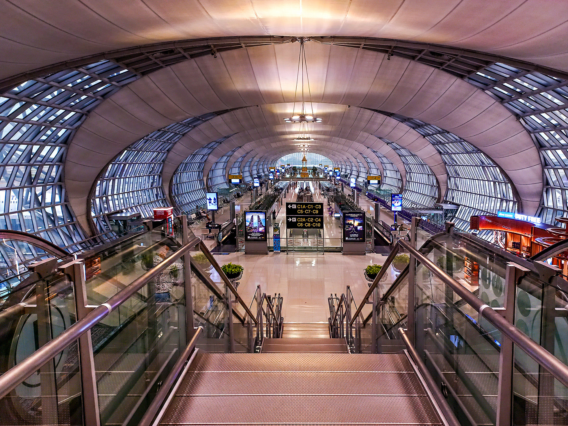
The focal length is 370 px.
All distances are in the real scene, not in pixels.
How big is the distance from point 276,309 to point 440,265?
8.18m

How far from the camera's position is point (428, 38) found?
1322 centimetres

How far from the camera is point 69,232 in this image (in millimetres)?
24062

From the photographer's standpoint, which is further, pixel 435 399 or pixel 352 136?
pixel 352 136

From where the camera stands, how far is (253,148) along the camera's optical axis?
208 ft

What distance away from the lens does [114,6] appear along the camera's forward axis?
9984mm

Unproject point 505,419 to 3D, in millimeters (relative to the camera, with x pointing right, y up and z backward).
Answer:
(1187, -1107, -1980)

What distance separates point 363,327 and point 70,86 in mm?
16652

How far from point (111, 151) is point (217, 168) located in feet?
131

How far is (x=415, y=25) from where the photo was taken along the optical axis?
11.8 metres

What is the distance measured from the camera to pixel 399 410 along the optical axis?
8.88 feet

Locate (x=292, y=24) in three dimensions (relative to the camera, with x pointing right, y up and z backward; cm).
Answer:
(30, 675, -1322)

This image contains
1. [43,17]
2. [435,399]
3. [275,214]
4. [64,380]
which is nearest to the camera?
[64,380]

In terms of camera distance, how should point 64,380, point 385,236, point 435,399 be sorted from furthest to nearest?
point 385,236, point 435,399, point 64,380

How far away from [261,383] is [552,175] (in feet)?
85.6

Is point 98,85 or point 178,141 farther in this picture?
point 178,141

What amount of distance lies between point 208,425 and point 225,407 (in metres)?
0.20

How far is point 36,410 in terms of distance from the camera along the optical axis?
1.68 m

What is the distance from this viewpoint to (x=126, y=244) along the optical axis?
104 inches

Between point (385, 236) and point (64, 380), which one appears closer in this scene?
point (64, 380)

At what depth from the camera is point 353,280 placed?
617 inches

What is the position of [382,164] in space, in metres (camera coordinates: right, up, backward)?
(16.81, 8.29, -62.75)

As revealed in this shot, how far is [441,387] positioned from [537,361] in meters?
1.41
